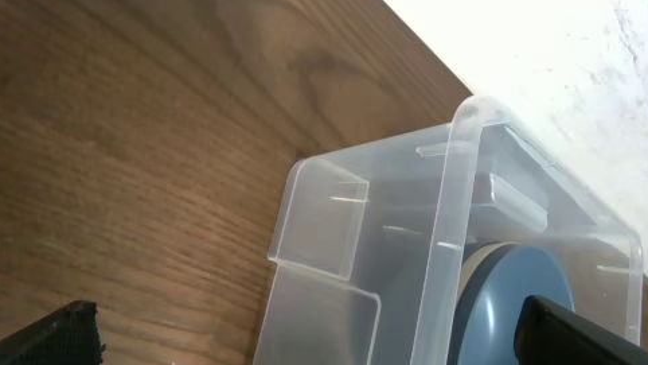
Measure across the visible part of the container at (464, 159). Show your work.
Physical span ≈ 23.8 cm
Edges: (266, 312), (603, 204)
Span in the image = √((603 − 266)² + (312 − 204)²) = 354 px
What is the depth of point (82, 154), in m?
0.212
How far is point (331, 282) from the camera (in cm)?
31.2
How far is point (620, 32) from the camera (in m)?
0.323
